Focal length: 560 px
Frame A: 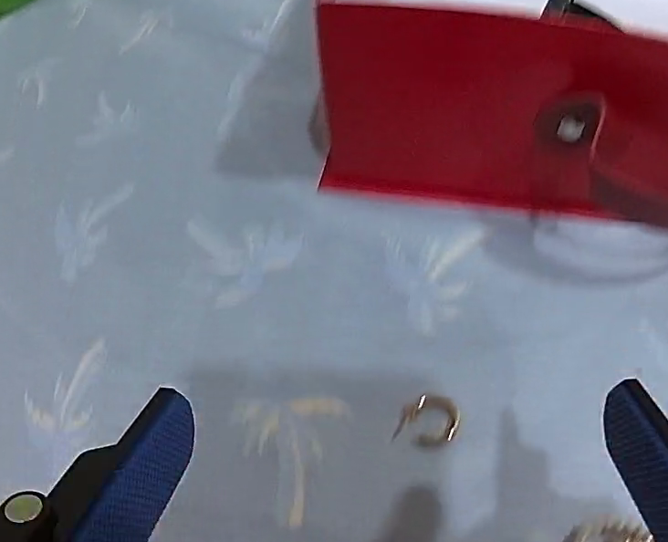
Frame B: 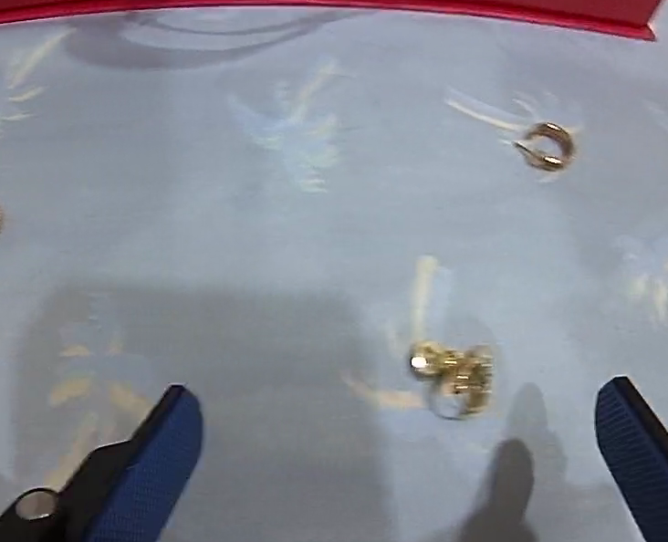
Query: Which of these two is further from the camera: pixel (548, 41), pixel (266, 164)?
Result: pixel (548, 41)
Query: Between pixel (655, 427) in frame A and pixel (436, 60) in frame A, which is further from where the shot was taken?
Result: pixel (436, 60) in frame A
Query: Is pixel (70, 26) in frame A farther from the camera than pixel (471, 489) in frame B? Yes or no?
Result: yes
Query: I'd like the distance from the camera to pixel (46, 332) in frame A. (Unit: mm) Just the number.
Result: 214
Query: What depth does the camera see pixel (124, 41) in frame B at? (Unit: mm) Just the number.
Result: 183
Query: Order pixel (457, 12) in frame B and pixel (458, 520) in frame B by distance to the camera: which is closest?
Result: pixel (458, 520) in frame B
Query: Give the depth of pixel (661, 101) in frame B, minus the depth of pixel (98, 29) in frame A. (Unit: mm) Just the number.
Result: -153
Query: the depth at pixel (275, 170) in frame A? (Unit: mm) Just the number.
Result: 255
